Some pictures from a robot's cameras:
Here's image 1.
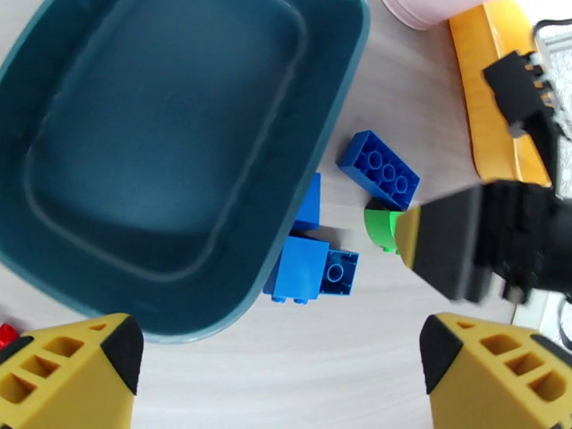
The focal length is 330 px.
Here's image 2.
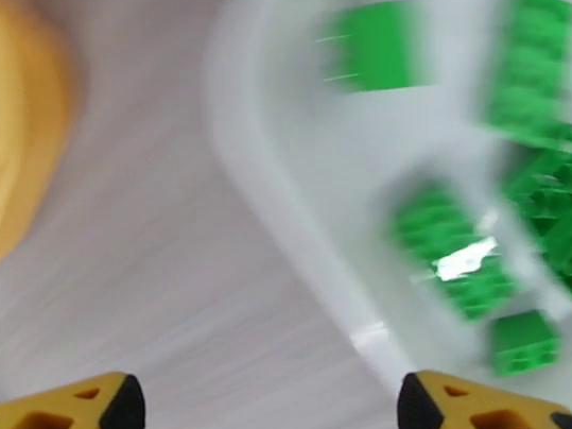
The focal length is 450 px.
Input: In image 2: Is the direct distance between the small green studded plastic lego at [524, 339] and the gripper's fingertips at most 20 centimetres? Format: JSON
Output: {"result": true}
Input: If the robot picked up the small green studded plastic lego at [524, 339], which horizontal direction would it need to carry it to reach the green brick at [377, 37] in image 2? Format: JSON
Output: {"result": "left"}
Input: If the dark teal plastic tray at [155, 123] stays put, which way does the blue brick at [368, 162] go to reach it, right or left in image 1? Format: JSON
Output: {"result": "left"}
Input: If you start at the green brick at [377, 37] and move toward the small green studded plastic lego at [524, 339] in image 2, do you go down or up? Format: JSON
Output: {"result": "down"}
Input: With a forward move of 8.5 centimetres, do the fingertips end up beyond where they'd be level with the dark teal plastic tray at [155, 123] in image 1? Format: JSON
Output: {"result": false}
